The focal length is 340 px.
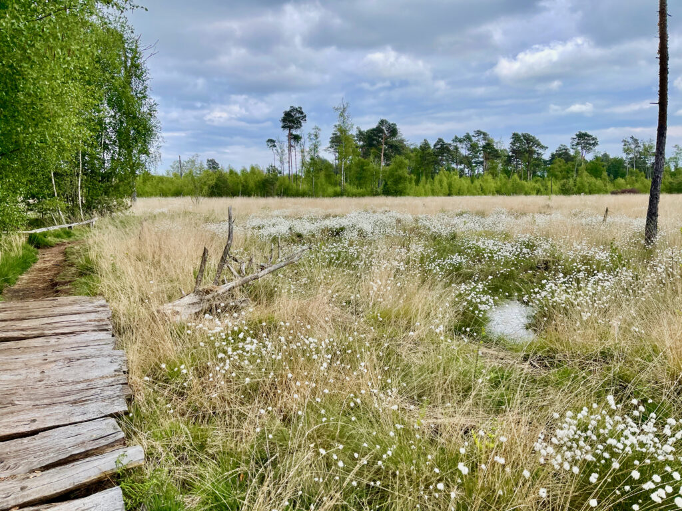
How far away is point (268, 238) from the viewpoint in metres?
12.0

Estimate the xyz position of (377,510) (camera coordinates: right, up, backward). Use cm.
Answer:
(28, -191, -257)

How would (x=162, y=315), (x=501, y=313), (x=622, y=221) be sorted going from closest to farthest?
(x=162, y=315) → (x=501, y=313) → (x=622, y=221)

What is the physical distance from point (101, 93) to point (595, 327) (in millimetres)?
16395

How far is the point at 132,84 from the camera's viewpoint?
717 inches

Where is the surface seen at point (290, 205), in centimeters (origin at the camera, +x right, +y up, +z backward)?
(-366, 362, -2498)

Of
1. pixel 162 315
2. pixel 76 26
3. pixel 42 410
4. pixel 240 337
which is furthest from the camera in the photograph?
pixel 76 26

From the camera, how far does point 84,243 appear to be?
1038 cm

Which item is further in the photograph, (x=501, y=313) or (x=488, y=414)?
(x=501, y=313)

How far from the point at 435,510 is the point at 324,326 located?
290 cm

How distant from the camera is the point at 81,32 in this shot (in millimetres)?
8148

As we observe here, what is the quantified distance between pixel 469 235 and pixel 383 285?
7272mm

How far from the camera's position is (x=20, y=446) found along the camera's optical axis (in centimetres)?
232

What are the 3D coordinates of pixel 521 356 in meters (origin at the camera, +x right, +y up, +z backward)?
(2.35, -1.32, -4.46)

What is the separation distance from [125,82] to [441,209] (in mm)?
18604

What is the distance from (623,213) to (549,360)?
52.9 feet

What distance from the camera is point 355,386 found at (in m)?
3.60

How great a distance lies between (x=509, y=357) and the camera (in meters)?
4.71

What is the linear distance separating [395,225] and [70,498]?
13418 millimetres

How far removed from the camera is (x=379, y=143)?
53.8m

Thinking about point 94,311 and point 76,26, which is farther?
point 76,26

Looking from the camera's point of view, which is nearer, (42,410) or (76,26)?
(42,410)

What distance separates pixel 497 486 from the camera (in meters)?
2.30
